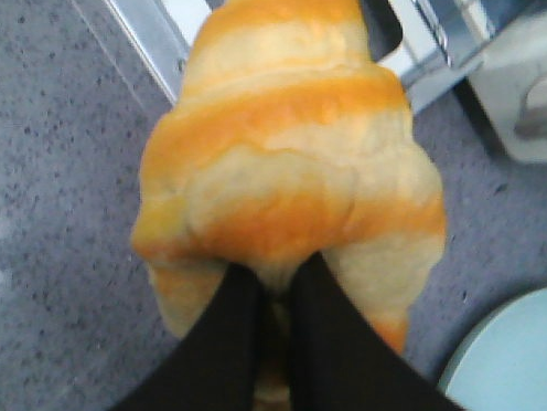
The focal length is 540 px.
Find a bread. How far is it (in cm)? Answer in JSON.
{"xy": [283, 158], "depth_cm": 10.5}
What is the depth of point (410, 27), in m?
0.29
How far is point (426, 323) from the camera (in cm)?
33.1
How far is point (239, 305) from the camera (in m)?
0.09
